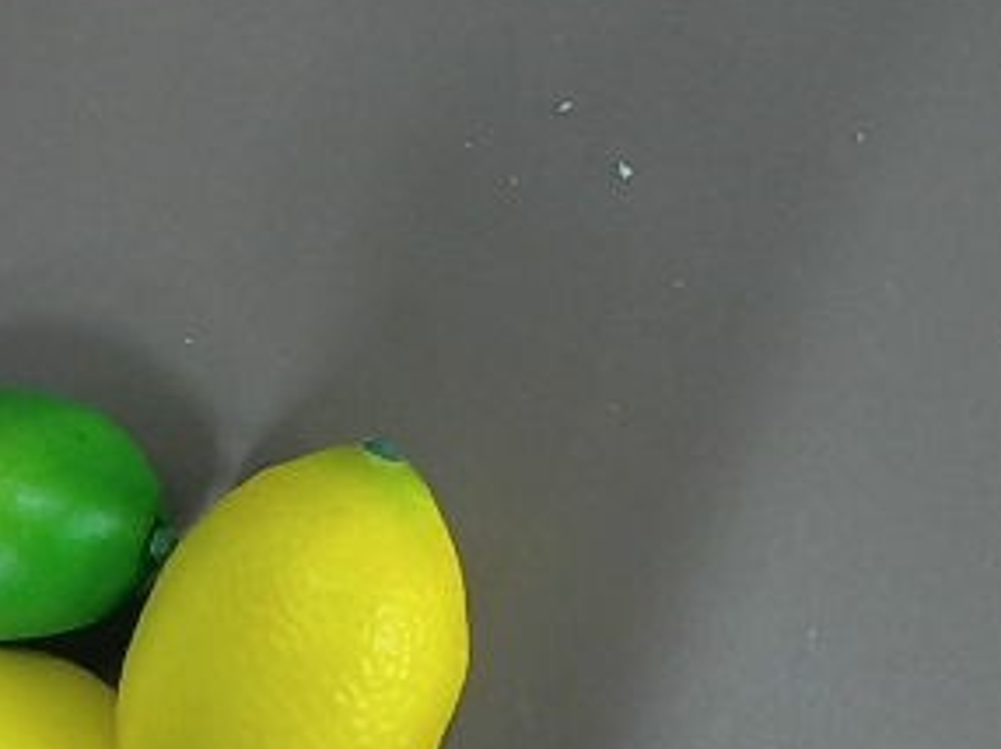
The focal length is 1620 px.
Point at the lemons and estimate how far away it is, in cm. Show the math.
Position in the image: (295, 663)
Edge pixels: (147, 601), (449, 731)
Size in the image = √((449 - 147)² + (731 - 601)²) = 329 px
Actual size ≈ 6.6 cm
Depth = focal length × actual size / size in the image = 1620 × 6.6 / 329 = 32.5 cm
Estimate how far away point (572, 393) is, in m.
0.358
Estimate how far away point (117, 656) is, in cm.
36.2
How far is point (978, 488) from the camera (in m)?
0.346
